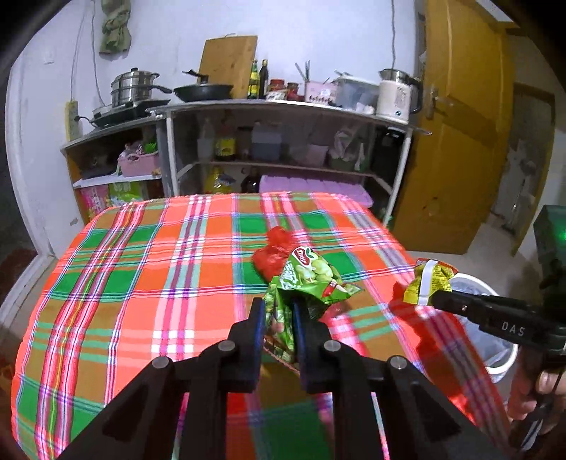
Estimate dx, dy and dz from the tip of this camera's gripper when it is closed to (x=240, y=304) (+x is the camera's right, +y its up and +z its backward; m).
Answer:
(-0.041, -0.024, -0.088)

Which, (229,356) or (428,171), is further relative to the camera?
(428,171)

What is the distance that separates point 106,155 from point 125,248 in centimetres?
100.8

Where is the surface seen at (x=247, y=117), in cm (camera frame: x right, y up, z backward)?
(-17.7, 68.6, -99.2)

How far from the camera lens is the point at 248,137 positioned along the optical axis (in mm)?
1031

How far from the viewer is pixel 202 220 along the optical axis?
1.099 feet

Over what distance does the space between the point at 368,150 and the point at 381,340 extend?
1.22 metres

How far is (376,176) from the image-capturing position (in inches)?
42.11

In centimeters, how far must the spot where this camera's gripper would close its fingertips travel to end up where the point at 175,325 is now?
12.3

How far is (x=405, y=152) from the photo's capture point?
751 mm

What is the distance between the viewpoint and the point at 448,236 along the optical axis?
1.13 m

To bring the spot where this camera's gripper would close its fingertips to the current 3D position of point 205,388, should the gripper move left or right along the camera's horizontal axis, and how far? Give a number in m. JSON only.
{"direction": "left", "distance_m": 0.022}

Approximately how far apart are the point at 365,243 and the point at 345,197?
165 mm

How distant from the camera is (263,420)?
127 millimetres

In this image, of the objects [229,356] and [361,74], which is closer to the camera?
[229,356]

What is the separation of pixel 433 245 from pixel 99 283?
1570 millimetres

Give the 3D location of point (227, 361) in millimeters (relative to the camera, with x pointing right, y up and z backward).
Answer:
(-19, -41, -69)

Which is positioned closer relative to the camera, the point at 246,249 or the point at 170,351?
the point at 170,351

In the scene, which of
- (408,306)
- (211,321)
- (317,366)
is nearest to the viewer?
(317,366)

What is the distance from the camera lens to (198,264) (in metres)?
0.26

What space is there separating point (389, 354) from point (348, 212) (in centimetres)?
28.7

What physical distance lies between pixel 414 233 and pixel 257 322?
131.2 cm

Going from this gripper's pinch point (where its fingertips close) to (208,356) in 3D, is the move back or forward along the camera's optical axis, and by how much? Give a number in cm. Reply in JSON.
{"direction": "back", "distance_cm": 6.3}

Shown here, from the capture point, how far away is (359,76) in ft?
2.92

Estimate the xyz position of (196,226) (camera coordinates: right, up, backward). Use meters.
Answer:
(-0.132, 0.033, -0.323)

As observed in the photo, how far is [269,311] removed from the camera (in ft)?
0.37

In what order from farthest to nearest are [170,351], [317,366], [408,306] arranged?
[408,306] → [170,351] → [317,366]
